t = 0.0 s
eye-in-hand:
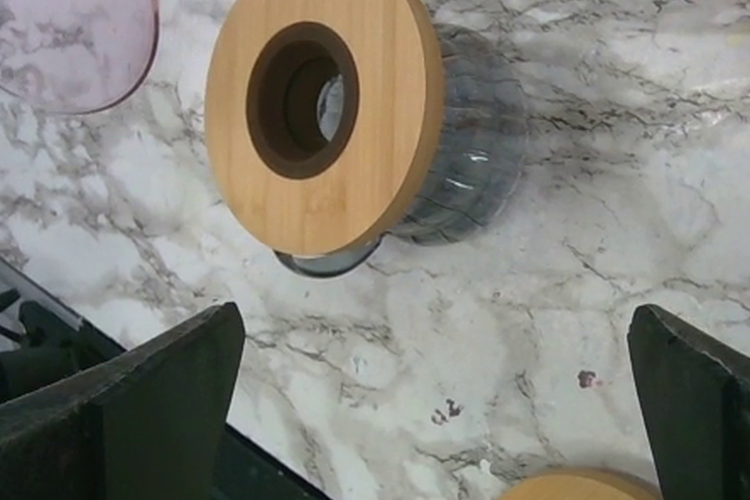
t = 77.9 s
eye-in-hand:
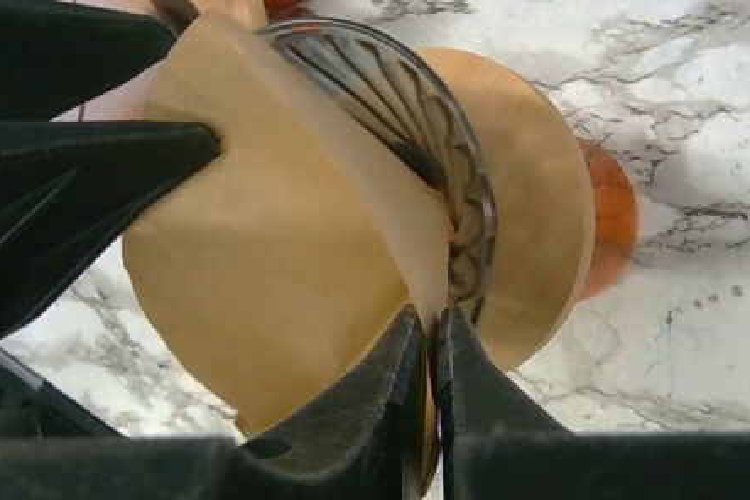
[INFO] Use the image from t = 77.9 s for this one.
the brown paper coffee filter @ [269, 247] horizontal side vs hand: Left.
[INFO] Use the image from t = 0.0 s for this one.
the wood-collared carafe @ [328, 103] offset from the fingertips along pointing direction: 14.0 cm.
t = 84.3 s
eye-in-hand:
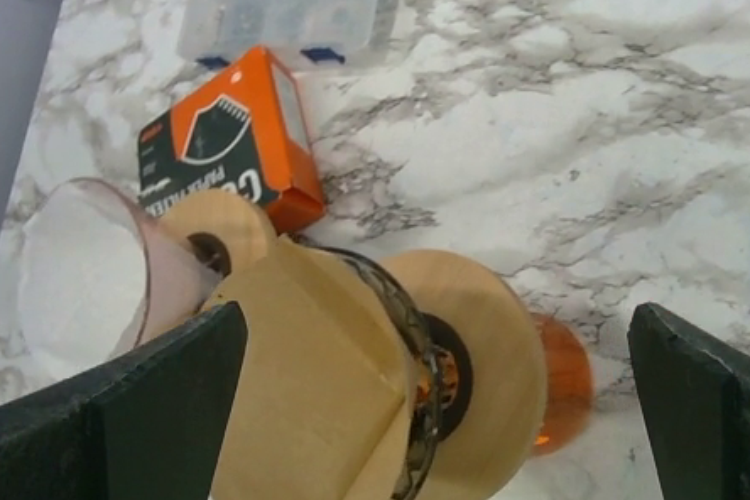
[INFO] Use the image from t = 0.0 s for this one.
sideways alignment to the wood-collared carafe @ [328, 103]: 4.8 cm left.
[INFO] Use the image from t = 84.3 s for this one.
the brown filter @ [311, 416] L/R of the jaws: Left.
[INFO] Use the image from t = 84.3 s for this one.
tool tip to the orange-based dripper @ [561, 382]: 27.2 cm.
